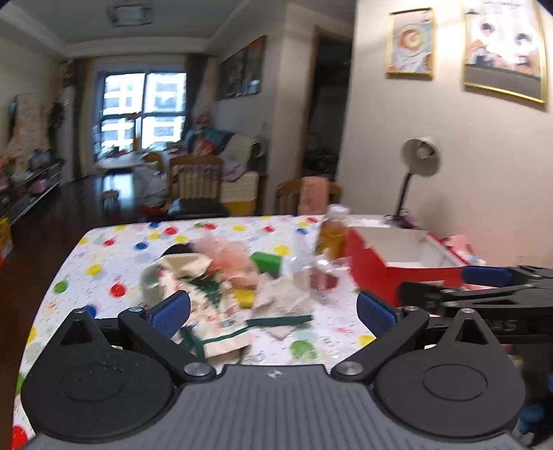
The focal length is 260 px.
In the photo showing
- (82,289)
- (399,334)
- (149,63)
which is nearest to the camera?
(399,334)

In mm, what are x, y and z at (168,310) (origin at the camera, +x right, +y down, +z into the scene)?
(-50, 38, 111)

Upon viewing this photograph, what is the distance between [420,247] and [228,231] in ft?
1.994

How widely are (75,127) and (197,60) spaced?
2.616m

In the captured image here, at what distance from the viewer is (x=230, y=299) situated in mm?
417

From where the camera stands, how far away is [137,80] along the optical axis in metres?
3.853

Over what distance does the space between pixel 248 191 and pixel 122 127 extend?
364.6cm

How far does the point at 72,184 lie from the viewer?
11.293 ft

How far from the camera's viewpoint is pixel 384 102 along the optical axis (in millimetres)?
1148

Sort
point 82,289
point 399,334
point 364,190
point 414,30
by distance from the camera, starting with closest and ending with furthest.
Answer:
point 399,334 → point 82,289 → point 414,30 → point 364,190

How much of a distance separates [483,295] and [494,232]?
945 millimetres

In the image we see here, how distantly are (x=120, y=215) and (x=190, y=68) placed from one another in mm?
3220

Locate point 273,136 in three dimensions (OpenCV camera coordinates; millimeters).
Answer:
(-6, -888, 2353)

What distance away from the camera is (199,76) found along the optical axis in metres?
4.193

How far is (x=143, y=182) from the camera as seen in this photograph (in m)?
2.472

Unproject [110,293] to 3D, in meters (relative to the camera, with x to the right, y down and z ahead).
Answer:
(-0.346, 0.133, 0.458)

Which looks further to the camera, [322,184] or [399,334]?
[322,184]

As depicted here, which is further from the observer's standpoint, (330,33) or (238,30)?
(238,30)

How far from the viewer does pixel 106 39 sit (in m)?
2.743

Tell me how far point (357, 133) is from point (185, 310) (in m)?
1.470

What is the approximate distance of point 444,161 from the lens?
2.960 ft

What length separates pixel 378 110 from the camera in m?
1.197
